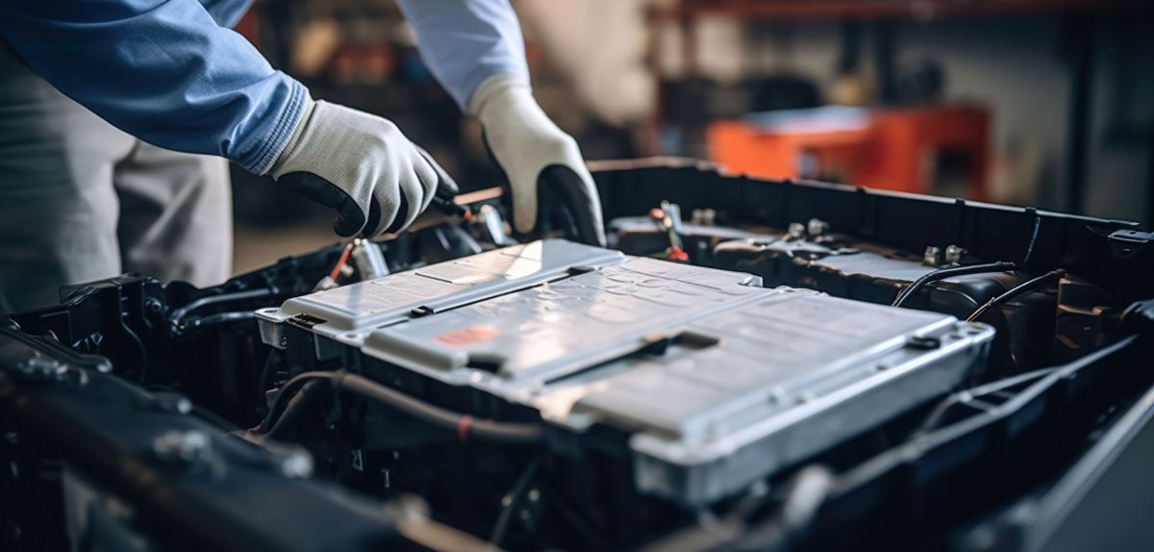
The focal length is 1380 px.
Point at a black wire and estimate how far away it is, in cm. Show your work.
Location: (408, 408)
Edges: (283, 387), (539, 433)
Size in the image = √((539 − 283)² + (433 − 387)²) = 260 px
True size ≈ 21.0 cm
Depth = focal length × true size ÷ size in the image = 1380 × 21.0 ÷ 260 = 111.5 cm
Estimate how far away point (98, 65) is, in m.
1.409
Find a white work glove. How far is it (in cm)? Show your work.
Location: (359, 170)
Edges: (289, 139), (451, 195)
Size in the image = √((451 − 289)² + (195 − 139)²) = 171 px
True size ≈ 18.4 cm
Depth = focal length × true size ÷ size in the image = 1380 × 18.4 ÷ 171 = 148.5 cm
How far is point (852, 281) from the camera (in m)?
1.458
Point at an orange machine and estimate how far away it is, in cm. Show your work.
Location: (859, 147)
Edges: (711, 147), (988, 147)
Size in the image = 988 − 711 = 277 px
True size ≈ 73.3 cm
Depth = focal length × true size ÷ size in the image = 1380 × 73.3 ÷ 277 = 365.2 cm
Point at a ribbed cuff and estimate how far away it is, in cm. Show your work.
Location: (282, 131)
Edges: (256, 173), (306, 89)
Size in the image = √((306 − 256)² + (173 − 89)²) = 98 px
True size ≈ 10.4 cm
Depth = focal length × true size ÷ size in the image = 1380 × 10.4 ÷ 98 = 146.4 cm
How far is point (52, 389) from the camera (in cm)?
112.7
